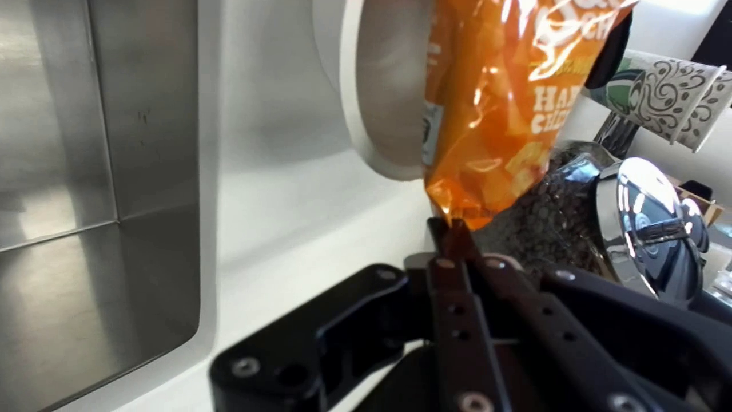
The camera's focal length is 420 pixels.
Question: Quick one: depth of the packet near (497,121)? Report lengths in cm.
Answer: 13.7

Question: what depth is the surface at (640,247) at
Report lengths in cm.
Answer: 31.0

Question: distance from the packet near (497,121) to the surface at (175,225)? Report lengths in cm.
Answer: 20.5

